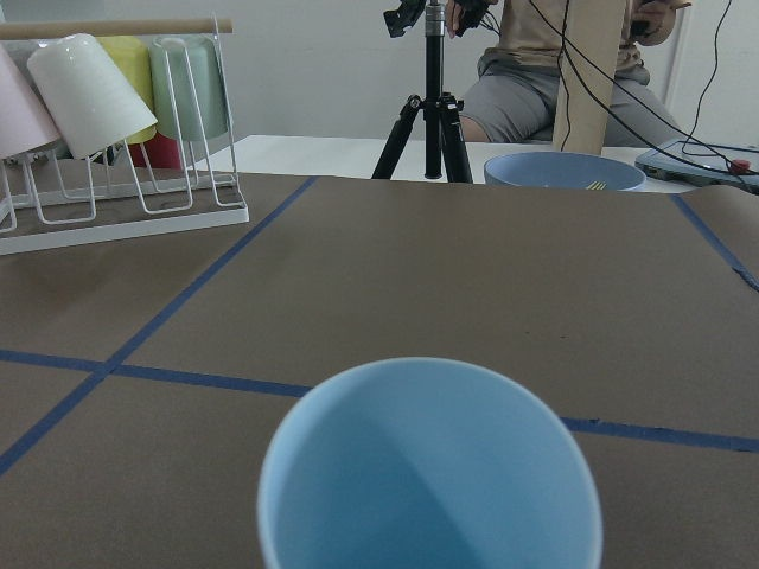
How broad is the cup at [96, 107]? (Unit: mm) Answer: about 63 millimeters
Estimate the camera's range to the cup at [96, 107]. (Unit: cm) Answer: about 44 centimeters
